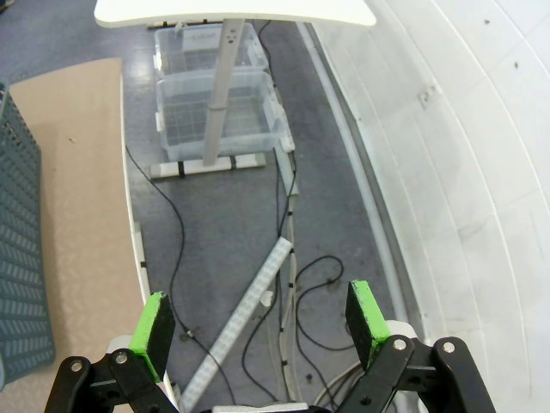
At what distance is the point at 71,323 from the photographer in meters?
0.28

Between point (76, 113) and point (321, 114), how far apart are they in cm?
137.8

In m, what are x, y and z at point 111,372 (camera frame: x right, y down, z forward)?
(-0.053, 0.052, 0.083)

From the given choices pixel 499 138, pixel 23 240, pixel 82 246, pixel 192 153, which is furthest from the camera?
pixel 192 153

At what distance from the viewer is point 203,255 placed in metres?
1.20

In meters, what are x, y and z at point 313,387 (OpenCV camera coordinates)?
(0.154, 0.697, 1.125)

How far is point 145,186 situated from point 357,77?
44.14 inches

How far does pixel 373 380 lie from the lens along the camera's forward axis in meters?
0.07

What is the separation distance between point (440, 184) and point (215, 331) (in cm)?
102.0

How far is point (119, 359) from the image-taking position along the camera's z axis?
87 mm

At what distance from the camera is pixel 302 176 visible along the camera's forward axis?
1.42 metres

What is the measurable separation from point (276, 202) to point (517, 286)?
3.302 ft

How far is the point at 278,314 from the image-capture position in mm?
1193

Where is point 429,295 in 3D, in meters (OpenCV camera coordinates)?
(0.659, 0.347, 1.199)

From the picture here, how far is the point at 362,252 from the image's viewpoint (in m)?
1.37

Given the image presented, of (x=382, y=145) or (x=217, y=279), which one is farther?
(x=382, y=145)

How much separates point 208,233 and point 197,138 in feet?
1.42

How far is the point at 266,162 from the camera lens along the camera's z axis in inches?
55.09

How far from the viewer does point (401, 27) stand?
3.445 feet

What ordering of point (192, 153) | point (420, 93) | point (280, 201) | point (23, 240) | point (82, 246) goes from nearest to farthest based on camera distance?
point (23, 240) → point (82, 246) → point (420, 93) → point (192, 153) → point (280, 201)

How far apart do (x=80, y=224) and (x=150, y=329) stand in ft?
0.89

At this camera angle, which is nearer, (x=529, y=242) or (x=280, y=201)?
(x=529, y=242)

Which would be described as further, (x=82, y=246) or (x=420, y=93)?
(x=420, y=93)
